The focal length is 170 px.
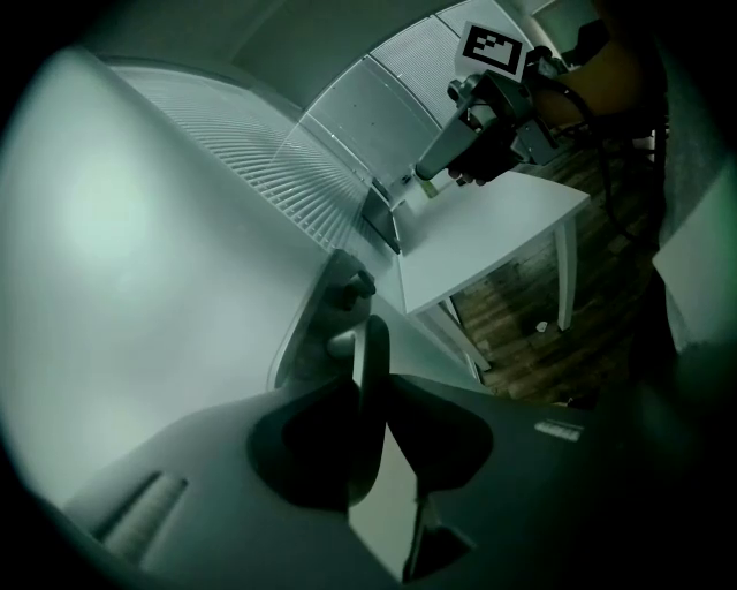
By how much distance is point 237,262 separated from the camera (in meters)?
0.208

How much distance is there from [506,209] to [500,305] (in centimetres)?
76.4

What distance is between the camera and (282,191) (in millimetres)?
384

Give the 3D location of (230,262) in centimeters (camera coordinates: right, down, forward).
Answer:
(-19.1, -4.0, 20.0)

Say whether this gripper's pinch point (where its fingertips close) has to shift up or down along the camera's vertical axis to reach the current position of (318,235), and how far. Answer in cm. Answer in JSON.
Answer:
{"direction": "up", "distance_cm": 19.1}

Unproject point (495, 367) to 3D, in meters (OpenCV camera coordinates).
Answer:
(0.698, 0.420, 0.790)

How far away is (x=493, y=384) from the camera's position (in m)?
0.749

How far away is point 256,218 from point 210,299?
0.184 meters

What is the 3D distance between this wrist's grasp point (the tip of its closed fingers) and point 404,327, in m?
0.365

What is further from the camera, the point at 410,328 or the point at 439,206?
the point at 439,206

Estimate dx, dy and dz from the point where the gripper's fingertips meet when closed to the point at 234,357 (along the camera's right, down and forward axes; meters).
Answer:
(-0.153, 0.018, 0.042)

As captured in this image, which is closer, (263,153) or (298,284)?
(298,284)

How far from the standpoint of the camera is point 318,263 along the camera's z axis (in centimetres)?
34.8

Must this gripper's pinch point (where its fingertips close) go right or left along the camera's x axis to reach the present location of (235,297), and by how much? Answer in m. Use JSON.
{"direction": "left", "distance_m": 0.175}

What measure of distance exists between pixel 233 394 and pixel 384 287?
0.440m

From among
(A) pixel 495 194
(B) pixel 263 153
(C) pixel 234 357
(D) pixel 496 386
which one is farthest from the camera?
(D) pixel 496 386

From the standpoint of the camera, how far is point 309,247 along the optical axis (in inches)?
13.95

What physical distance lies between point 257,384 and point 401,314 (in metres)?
0.401

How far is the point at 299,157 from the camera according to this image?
1.995 feet

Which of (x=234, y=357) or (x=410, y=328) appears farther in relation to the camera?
(x=410, y=328)

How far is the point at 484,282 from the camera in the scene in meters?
1.142

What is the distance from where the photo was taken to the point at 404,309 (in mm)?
525

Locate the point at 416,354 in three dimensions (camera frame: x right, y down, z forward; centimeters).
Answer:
(12.1, 16.3, 42.5)

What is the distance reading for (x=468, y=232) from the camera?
0.504 m

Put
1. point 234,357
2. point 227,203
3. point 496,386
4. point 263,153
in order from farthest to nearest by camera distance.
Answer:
point 496,386 > point 263,153 > point 227,203 > point 234,357

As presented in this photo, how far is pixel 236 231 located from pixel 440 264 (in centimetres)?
52.5

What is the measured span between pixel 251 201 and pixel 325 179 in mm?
514
